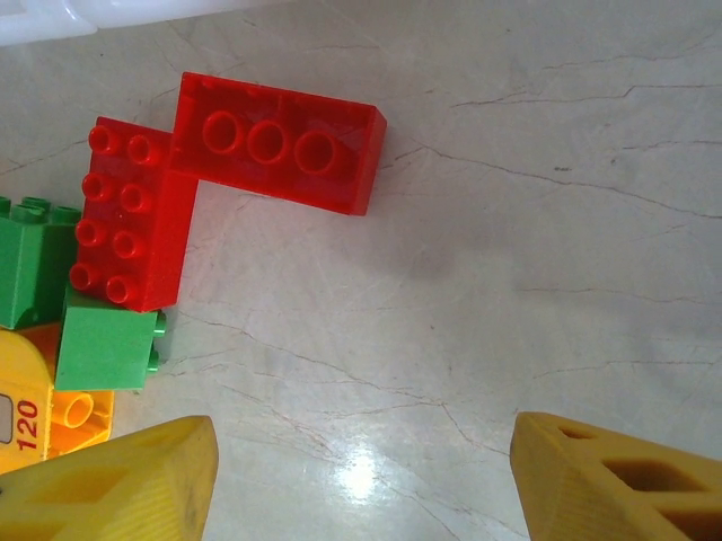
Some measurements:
Question: Cropping in from just one edge, from which edge, bottom or top, would the studded red block seen at column 124, row 214 survive longer than the green block seen at column 107, row 349?
Answer: bottom

Question: Does a push to the right in the image carry the green block seen at column 107, row 349 away from or toward the long red block seen at column 282, row 141?
Answer: toward

Question: In a left-right flipped copy of this image, is the green block seen at column 107, row 349 to the right or left of the gripper?
Answer: right

Question: Rotating the picture 90 degrees counterclockwise, which would sit farther left, the green block seen at column 107, row 349 or the long red block seen at column 282, row 141?
Answer: the long red block

